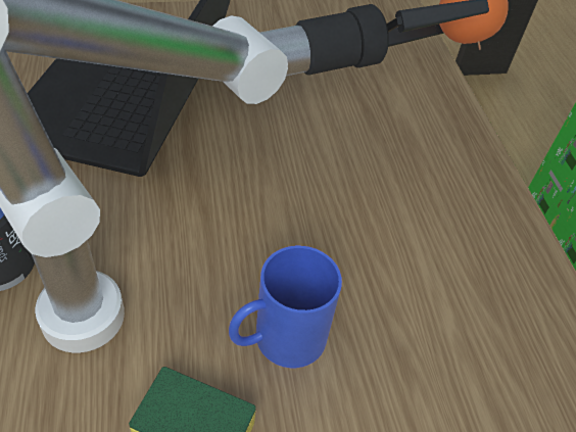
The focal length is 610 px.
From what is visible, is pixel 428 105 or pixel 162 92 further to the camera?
pixel 428 105

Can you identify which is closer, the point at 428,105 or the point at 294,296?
the point at 294,296

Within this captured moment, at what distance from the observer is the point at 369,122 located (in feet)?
3.084

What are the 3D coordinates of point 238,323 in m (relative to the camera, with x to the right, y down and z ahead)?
(-0.049, 0.105, 0.600)

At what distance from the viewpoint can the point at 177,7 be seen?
1.104m

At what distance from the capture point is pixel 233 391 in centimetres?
63.9

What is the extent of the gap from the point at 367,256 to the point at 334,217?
0.074m

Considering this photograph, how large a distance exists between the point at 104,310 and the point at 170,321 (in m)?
0.075

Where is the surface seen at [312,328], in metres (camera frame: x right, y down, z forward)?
(0.024, 0.111, 0.602)

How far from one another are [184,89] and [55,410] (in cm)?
46.1

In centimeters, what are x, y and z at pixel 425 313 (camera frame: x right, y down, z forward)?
(16.2, 11.4, 72.3)

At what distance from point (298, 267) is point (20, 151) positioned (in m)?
0.308

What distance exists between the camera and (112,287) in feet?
2.192

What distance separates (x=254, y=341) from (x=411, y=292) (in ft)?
0.688

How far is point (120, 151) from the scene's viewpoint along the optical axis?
838 millimetres

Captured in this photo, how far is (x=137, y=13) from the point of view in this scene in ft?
1.639

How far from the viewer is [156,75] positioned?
95.4 cm

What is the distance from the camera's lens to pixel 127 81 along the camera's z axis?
3.078 ft

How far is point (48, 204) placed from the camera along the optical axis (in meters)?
0.486

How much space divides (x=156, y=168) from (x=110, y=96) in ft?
0.513
